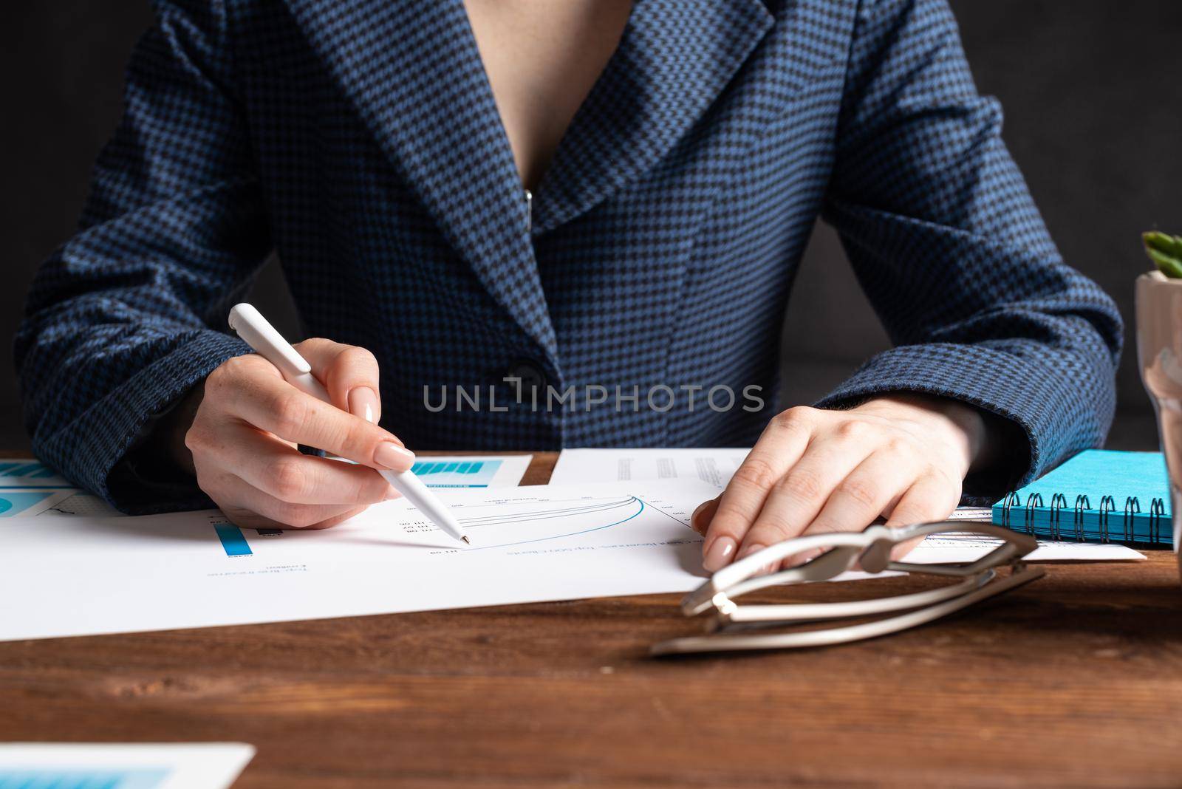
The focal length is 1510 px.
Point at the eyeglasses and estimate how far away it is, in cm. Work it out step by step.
Position in the image: (836, 564)
Edges: (651, 649), (1034, 546)
Size in the image = sqrt((1034 - 651)^2 + (649 - 546)^2) = 397 px
True size ≈ 13.9 cm
Depth = focal length * true size / size in the image = 1510 * 13.9 / 397 = 52.9 cm
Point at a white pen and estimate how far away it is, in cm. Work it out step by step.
Position in the image: (317, 390)
Edges: (234, 305), (468, 544)
Size in the image = sqrt((468 - 234)^2 + (544 - 305)^2) = 334 px
True size ≈ 14.7 cm
Depth = focal length * true size / size in the image = 1510 * 14.7 / 334 = 66.5 cm
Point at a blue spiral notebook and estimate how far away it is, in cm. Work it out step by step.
Position in the image: (1095, 501)
Edges: (993, 508), (1168, 494)
Size in the image = sqrt((1168 - 993)^2 + (508 - 494)^2) = 176 px
True size ≈ 7.4 cm
Depth = focal length * true size / size in the image = 1510 * 7.4 / 176 = 63.5 cm
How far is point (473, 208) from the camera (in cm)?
87.5
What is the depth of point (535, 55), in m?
0.983
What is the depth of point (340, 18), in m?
0.885
